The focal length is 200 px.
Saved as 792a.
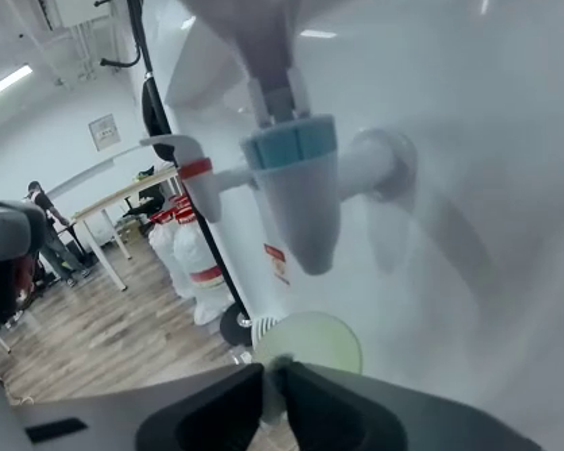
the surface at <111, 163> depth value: 2.90 m.
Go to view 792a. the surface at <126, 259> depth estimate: 2.10 m.
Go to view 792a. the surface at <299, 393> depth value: 0.08 m.
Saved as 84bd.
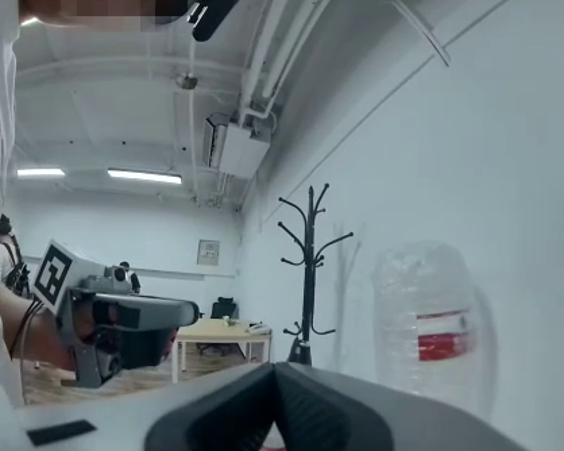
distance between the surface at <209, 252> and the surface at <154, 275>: 1.31 m.
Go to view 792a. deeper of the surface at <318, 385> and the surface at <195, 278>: The surface at <195, 278>.
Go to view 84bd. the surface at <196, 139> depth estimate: 2.99 m.
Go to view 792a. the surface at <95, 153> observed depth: 2.73 m.
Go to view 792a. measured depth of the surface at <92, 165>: 2.72 m.
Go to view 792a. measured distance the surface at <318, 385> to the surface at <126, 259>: 2.82 m.
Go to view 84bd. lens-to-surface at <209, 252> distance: 4.31 m.
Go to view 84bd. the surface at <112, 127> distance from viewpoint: 2.47 m.
